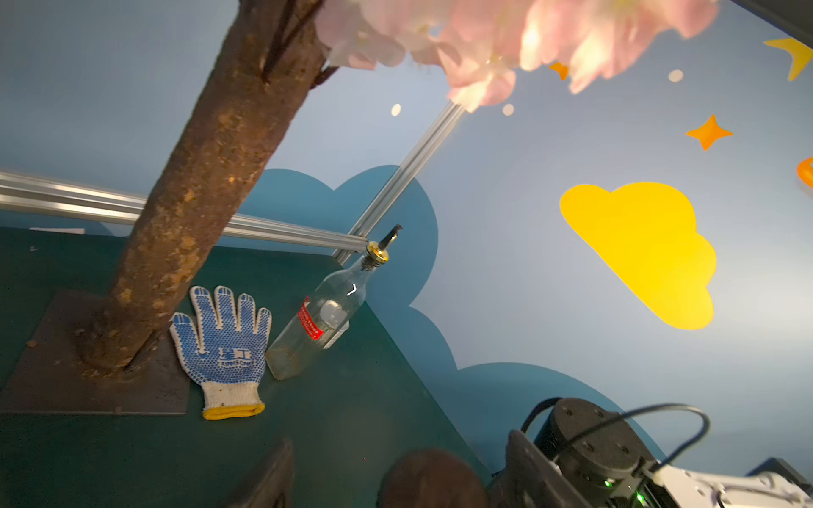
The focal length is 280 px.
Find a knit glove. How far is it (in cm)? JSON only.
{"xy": [221, 346], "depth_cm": 41.1}
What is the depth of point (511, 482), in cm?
8.7
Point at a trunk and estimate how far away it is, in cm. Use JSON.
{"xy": [244, 111], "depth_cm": 18.7}
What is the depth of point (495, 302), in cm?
69.0
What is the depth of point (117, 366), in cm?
30.6
